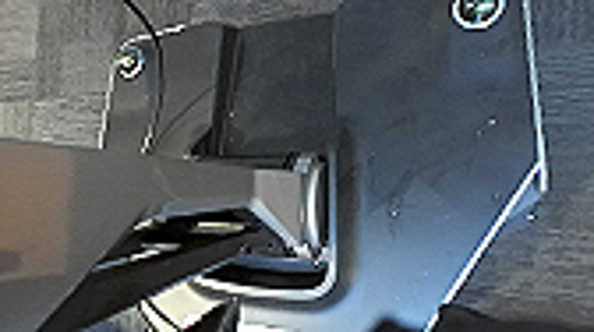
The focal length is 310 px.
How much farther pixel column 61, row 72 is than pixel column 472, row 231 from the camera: 25.5 in.
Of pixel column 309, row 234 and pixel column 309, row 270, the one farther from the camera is pixel column 309, row 270.
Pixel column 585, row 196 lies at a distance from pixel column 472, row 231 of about 15.6 in.
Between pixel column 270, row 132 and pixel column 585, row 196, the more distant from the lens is pixel column 585, row 196.
